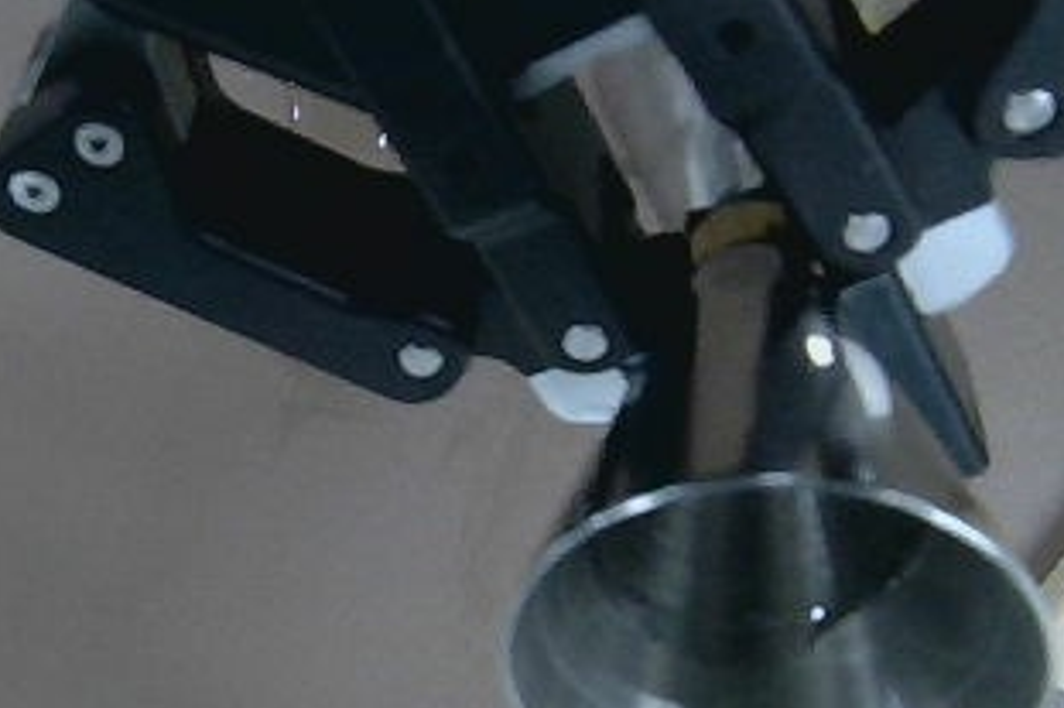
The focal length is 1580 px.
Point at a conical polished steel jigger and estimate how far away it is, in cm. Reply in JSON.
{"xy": [785, 637], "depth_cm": 18.0}
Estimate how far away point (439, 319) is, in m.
0.204
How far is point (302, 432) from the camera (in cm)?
43.6
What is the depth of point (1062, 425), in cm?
40.3
